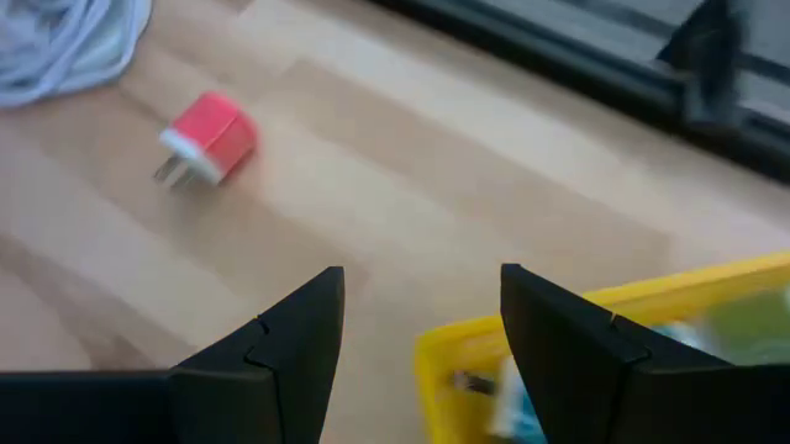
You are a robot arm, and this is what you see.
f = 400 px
1. Before approaching the yellow basket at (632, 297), how far must I move horizontally and vertically to be lined up?
A. 0.065 m right, 0.012 m down B. 0.065 m left, 0.012 m down
A
